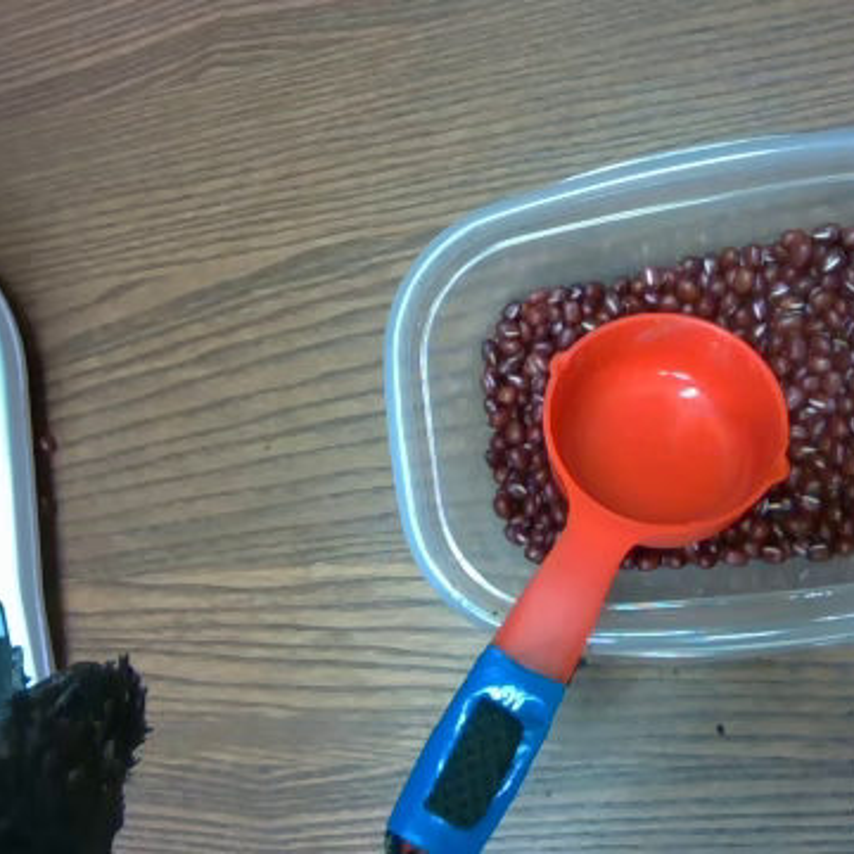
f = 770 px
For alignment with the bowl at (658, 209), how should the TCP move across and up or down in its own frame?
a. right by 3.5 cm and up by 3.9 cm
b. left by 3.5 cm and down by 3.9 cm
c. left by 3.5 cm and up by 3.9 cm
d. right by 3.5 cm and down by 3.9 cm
a
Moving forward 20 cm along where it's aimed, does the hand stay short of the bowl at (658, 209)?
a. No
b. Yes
a
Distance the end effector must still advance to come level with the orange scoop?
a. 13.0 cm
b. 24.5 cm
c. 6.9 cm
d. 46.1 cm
a
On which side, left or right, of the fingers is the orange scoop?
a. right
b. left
a
